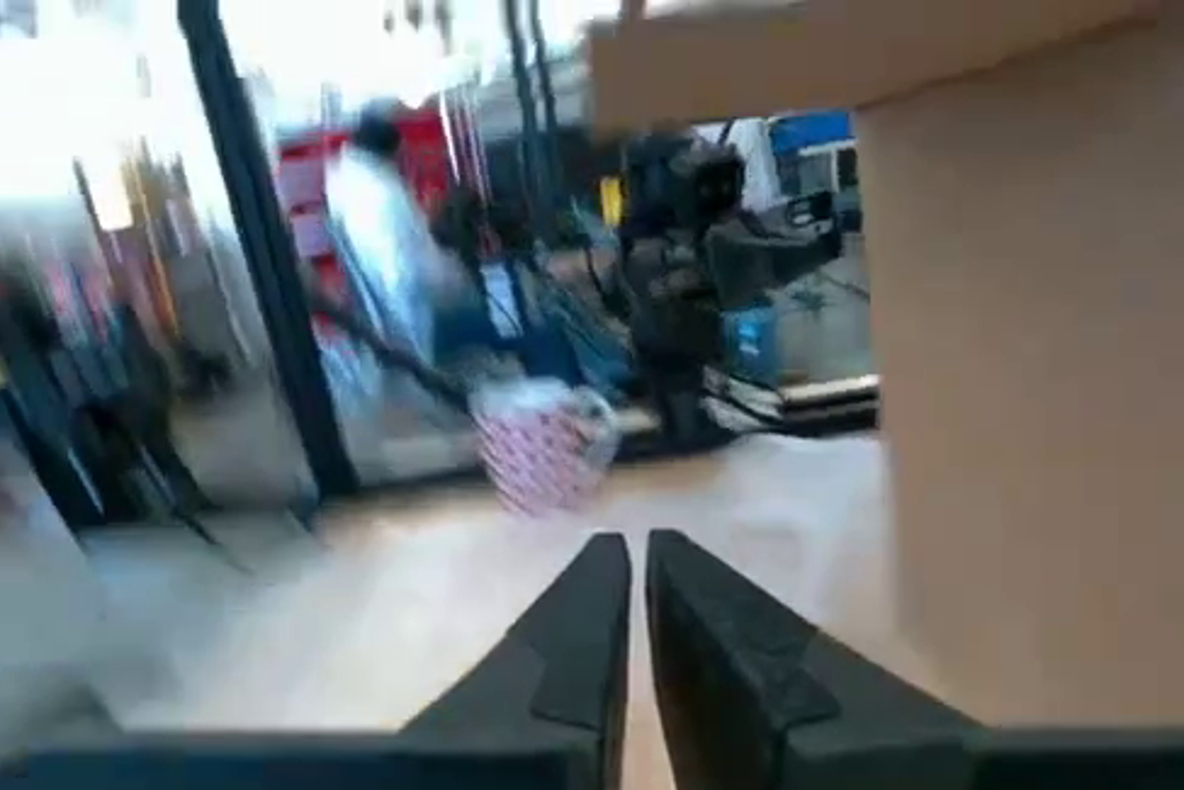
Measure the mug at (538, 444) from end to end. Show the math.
True size: about 11.8 cm
Opposite edges: (482, 453), (619, 432)
Size in pixels = sqrt((619 - 482)^2 + (453 - 432)^2) = 139 px
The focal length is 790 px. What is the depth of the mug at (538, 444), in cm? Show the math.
Depth = focal length * true size / size in pixels = 790 * 11.8 / 139 = 67.1 cm
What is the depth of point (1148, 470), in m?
0.208
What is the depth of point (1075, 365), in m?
0.227
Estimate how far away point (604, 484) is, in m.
0.698
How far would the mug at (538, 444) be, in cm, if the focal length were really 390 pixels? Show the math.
Depth = focal length * true size / size in pixels = 390 * 11.8 / 139 = 33.1 cm
